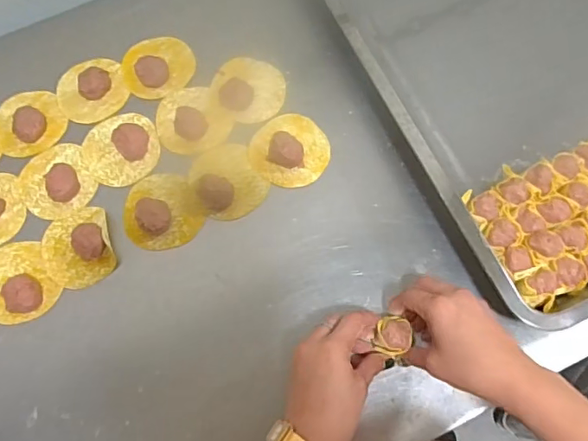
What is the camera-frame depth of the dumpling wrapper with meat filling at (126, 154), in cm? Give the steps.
Edge pixels: (81, 148), (161, 148)
Real size across the line of sight ≈ 8.5 cm
Size in the image = 161 - 81 = 80 px
Focal length ≈ 510 px
Depth = focal length · real size / size in the image = 510 · 8.5 / 80 = 54.2 cm
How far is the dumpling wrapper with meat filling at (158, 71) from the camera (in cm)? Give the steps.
Edge pixels: (121, 66), (196, 66)
Real size across the line of sight ≈ 8.6 cm
Size in the image = 196 - 121 = 75 px
Depth = focal length · real size / size in the image = 510 · 8.6 / 75 = 58.5 cm
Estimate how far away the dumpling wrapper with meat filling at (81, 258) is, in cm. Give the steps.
Edge pixels: (42, 257), (108, 228)
Real size across the line of sight ≈ 7.2 cm
Size in the image = √((108 - 42)² + (257 - 228)²) = 72 px
Depth = focal length · real size / size in the image = 510 · 7.2 / 72 = 51.0 cm
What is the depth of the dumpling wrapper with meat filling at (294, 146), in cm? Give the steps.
Edge pixels: (248, 151), (331, 151)
Real size across the line of sight ≈ 8.8 cm
Size in the image = 331 - 248 = 83 px
Depth = focal length · real size / size in the image = 510 · 8.8 / 83 = 54.1 cm
